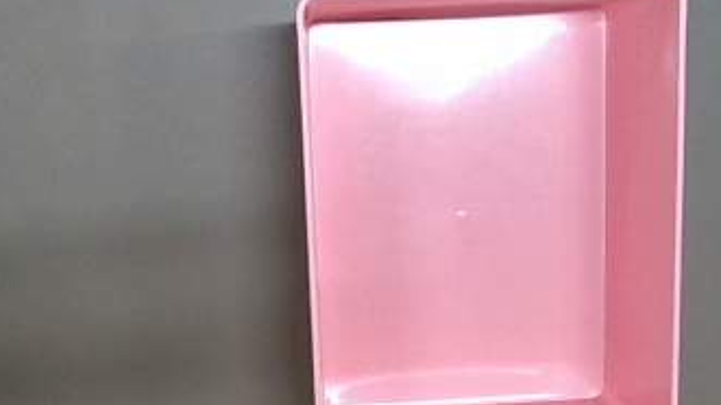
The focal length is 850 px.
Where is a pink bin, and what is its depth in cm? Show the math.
Location: (495, 123)
Opposite edges: (310, 237), (680, 220)
Apparent span = √((680 - 310)² + (237 - 220)²) = 370 px
Actual span ≈ 25.3 cm
Distance = focal length × actual span / apparent span = 850 × 25.3 / 370 = 58.1 cm
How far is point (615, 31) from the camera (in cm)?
59.8
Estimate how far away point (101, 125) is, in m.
0.620
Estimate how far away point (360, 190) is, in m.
0.629
